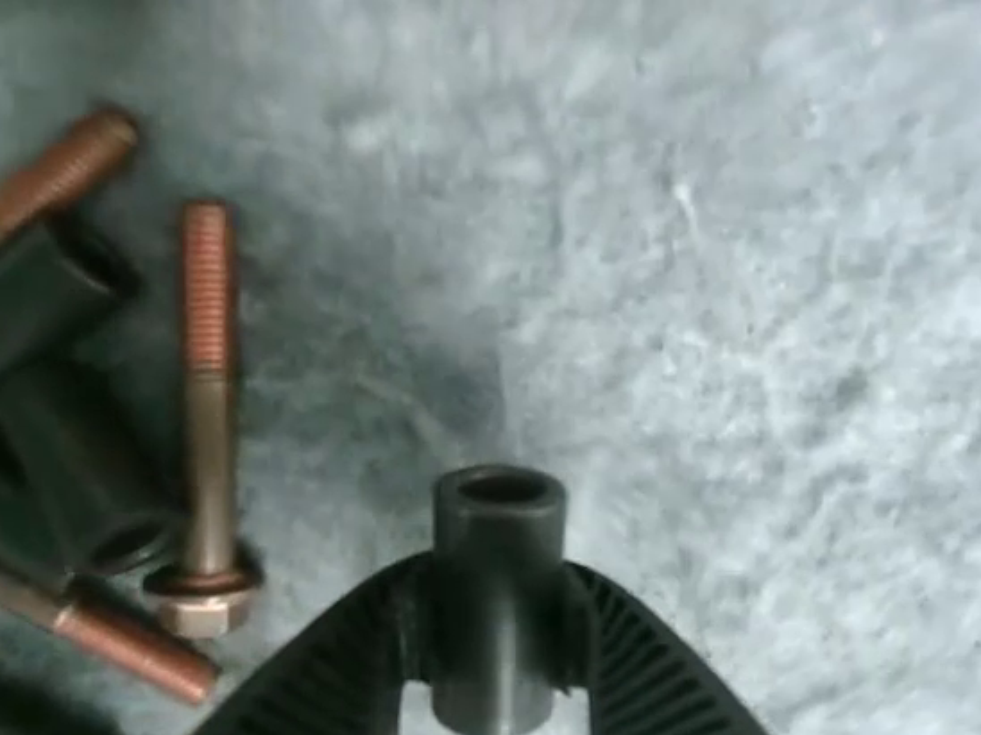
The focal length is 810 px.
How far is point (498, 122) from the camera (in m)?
0.132
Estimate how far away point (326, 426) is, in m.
0.145
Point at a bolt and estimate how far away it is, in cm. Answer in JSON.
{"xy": [203, 598], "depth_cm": 14.0}
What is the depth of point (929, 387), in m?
0.136
